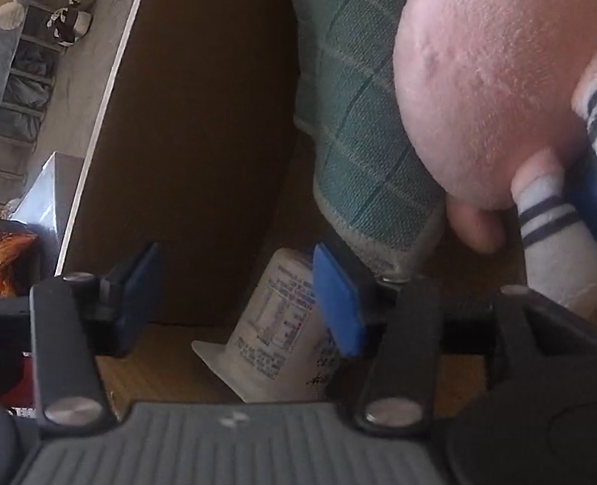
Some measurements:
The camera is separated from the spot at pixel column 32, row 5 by 1937 millimetres.
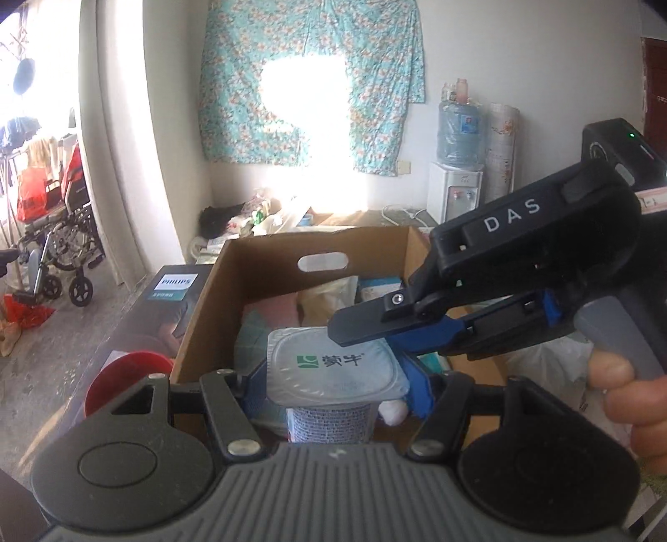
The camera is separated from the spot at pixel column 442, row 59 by 1459 millimetres.
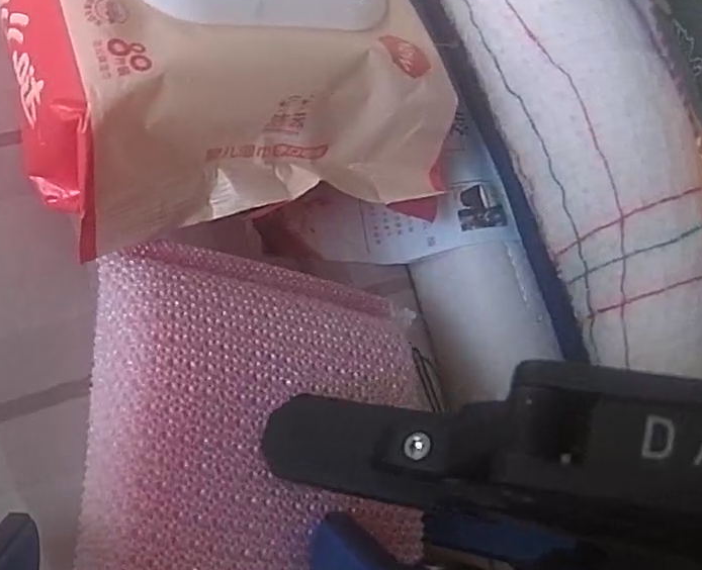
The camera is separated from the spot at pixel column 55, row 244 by 181 millimetres.
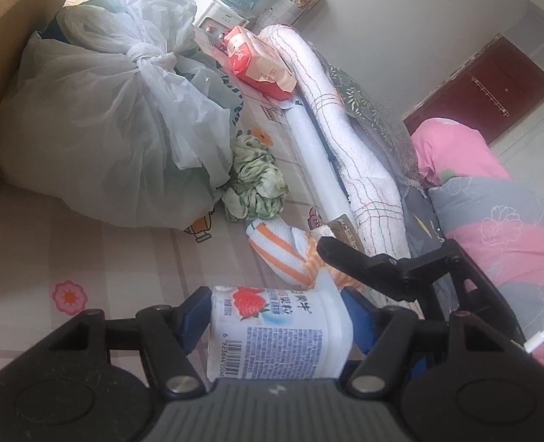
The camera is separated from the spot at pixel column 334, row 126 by 492 millimetres.
